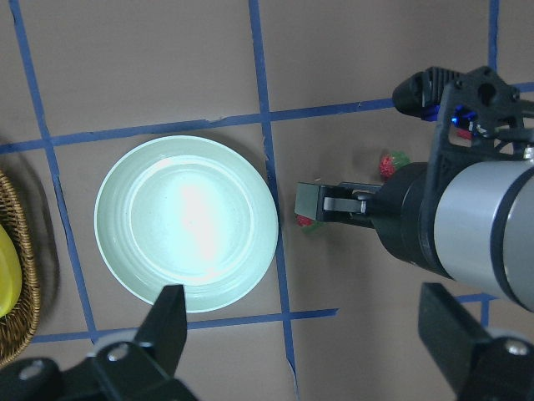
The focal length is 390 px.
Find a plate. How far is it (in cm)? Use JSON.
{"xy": [186, 216], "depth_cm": 43.5}
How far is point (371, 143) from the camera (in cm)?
42.0
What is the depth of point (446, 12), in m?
0.388
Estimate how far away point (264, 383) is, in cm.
49.3
